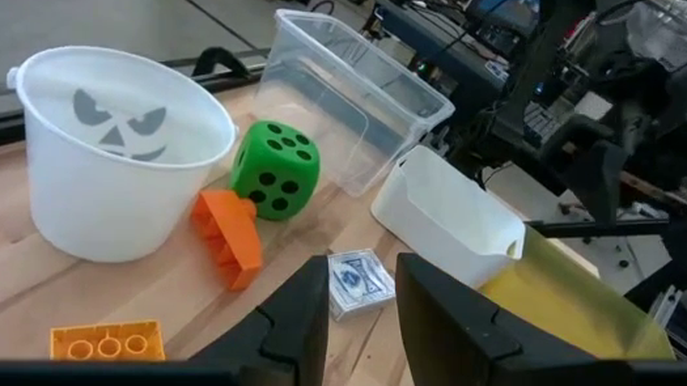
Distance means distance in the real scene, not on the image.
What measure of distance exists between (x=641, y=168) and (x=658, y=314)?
0.396 metres

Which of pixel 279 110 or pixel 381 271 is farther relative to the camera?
pixel 279 110

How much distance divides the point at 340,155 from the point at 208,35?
2923mm

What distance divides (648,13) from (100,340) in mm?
667

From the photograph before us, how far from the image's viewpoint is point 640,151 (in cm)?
39.7

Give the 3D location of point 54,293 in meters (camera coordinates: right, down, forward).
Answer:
(-0.204, 0.071, 0.288)

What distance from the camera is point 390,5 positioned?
1215mm

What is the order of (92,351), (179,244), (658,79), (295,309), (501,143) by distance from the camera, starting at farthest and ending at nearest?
(501,143)
(658,79)
(179,244)
(92,351)
(295,309)

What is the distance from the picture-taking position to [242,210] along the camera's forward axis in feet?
1.335

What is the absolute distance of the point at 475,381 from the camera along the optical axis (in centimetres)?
6.3

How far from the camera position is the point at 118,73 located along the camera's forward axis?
1.143ft

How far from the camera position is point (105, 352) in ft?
0.859

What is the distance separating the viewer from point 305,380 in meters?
0.068

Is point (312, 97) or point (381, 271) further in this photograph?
point (312, 97)

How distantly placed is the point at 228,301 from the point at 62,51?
0.232 meters

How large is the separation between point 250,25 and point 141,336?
148.90 inches

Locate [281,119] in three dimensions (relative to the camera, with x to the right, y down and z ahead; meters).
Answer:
(-0.088, -0.104, 0.598)

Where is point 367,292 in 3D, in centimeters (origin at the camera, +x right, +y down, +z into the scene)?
(2.3, 10.1, 43.0)

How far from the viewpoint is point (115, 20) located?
102.33 inches

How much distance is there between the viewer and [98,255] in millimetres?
319

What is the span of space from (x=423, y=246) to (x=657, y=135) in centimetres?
26.9

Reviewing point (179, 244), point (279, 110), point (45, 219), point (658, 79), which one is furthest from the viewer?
point (279, 110)

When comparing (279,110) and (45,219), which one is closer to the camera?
(45,219)
